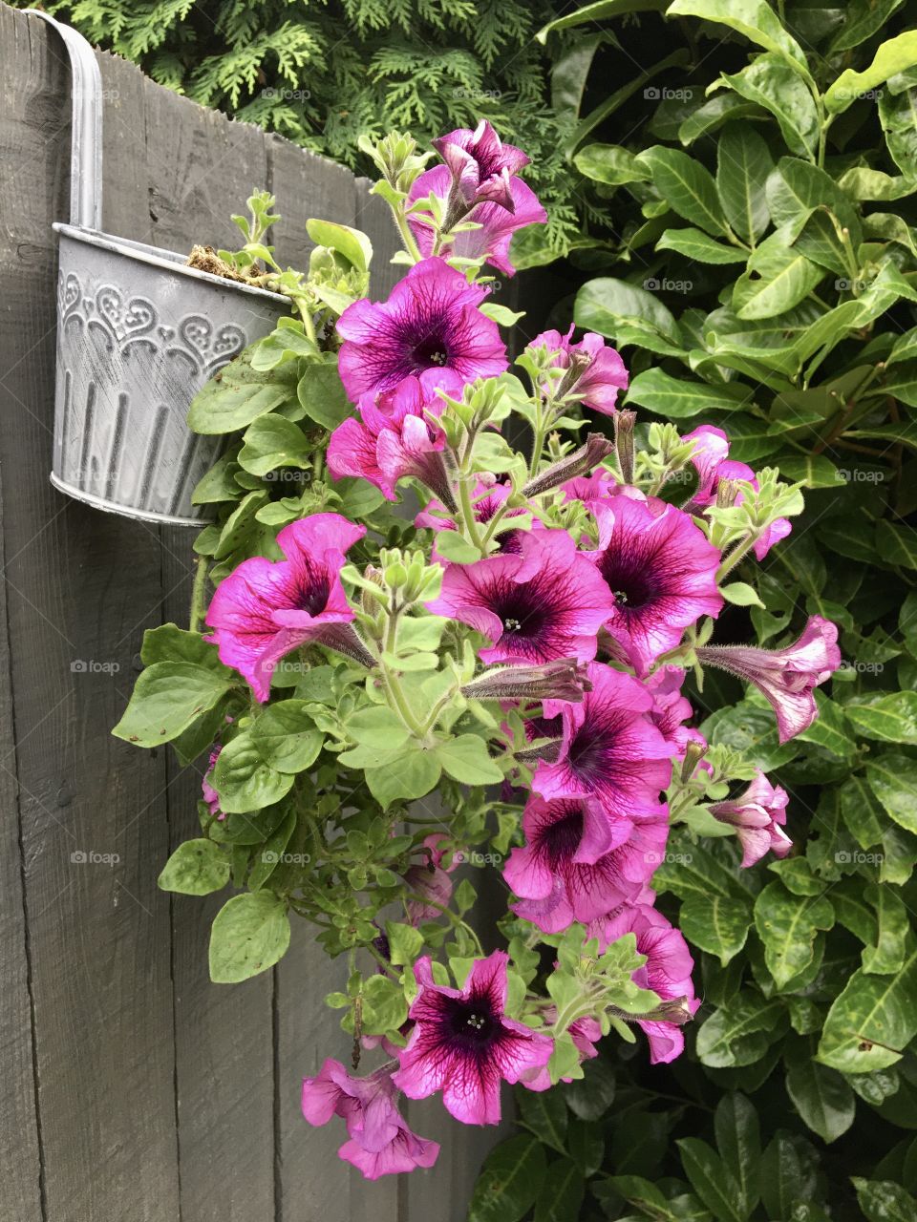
(1) From the camera's viewpoint, is the galvanized metal pot @ column 134, row 344 closer in than the green leaf @ column 685, row 396? Answer in JSON.
Solution: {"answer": true}
(2) Point column 137, row 972 and the planter rim @ column 160, row 261: which one is nearer to the camera? Answer in JSON.
Solution: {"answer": "planter rim @ column 160, row 261"}
(3) Would you say the magenta petunia flower @ column 287, row 601 sits under 1 metre away from the camera? Answer in JSON.
Solution: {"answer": true}
